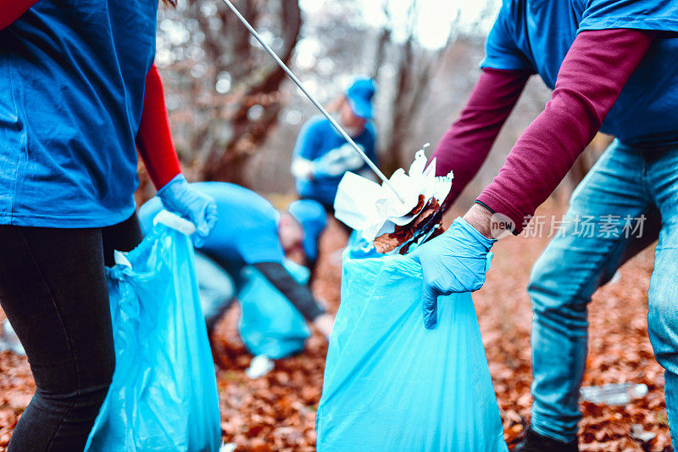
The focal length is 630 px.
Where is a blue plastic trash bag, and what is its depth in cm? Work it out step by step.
Position in the image: (405, 368)
Edges: (346, 251), (447, 451)
Apparent size = √((447 − 346)² + (451 − 251)²) = 224 px
True size ≈ 40.7 cm
Depth = focal length × true size ÷ apparent size = 630 × 40.7 ÷ 224 = 114.5 cm
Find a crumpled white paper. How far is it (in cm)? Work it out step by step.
Position in the image: (384, 202)
Edges: (336, 217), (452, 174)
Apparent size = √((452 − 336)² + (217 − 174)²) = 124 px
True size ≈ 24.7 cm
Depth = focal length × true size ÷ apparent size = 630 × 24.7 ÷ 124 = 125.5 cm
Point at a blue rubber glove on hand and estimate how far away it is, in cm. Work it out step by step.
Position in the image: (452, 265)
Edges: (424, 325), (475, 229)
Apparent size = √((475 − 424)² + (325 − 229)²) = 109 px
True size ≈ 18.2 cm
Depth = focal length × true size ÷ apparent size = 630 × 18.2 ÷ 109 = 105.2 cm
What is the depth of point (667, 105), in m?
1.10
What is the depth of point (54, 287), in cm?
103.5
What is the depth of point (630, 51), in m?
1.01
